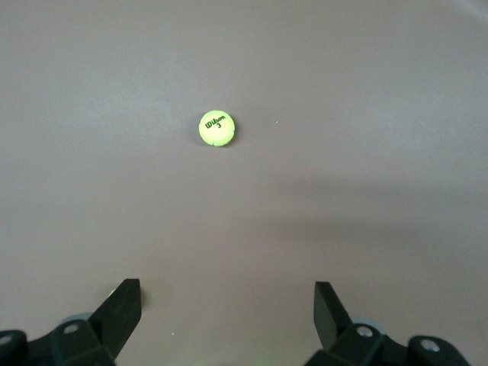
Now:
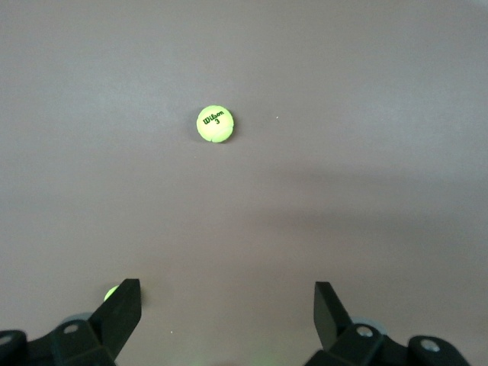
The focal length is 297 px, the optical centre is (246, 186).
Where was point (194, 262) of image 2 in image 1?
[196, 264]
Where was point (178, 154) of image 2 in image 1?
[180, 157]
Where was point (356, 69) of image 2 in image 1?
[353, 76]
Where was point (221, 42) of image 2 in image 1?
[223, 49]
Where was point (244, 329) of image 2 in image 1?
[244, 331]
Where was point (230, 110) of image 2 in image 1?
[231, 115]
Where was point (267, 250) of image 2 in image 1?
[267, 252]
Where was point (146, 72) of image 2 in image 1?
[151, 78]
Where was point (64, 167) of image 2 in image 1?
[69, 170]
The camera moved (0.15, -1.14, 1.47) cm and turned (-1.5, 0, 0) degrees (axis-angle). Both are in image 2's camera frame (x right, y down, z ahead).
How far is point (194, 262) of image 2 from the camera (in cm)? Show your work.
Same point in image 1: (196, 264)
Lens distortion: small
Corrected for the turn = (196, 264) rotated by (1.5, 0, 0) degrees = (196, 256)
Disparity in y = 256 - 262 = -6 px, too small to triangulate
Estimated depth: about 64.6 cm
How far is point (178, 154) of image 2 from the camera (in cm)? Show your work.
Same point in image 1: (180, 157)
Lens distortion: small
Corrected for the turn = (180, 157) rotated by (1.5, 0, 0) degrees = (180, 149)
Disparity in y = 149 - 154 = -5 px, too small to triangulate
Estimated depth: about 60.4 cm
